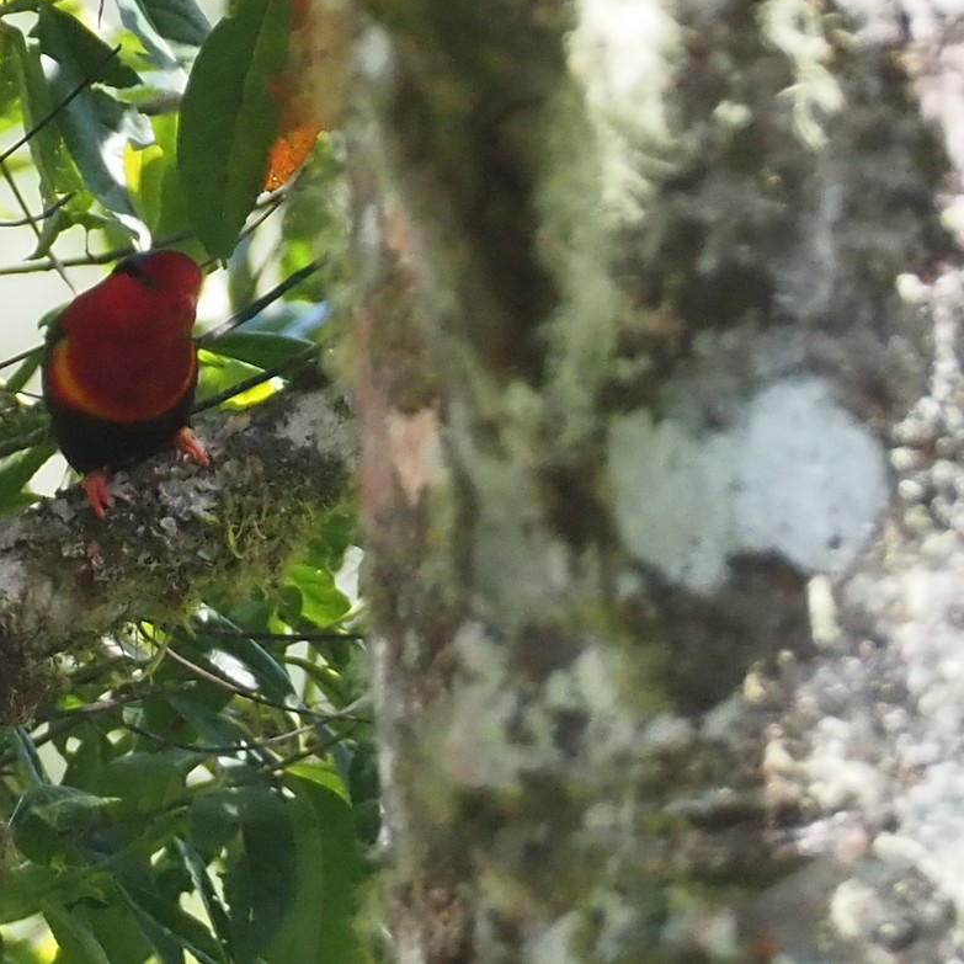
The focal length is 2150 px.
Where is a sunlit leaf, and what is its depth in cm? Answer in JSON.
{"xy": [91, 106], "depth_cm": 142.6}
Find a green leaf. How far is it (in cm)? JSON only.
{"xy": [233, 115], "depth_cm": 127.2}
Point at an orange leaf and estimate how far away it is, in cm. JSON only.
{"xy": [309, 79], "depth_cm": 96.7}
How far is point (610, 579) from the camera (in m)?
0.77
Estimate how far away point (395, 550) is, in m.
0.82
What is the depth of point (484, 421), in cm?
78.6
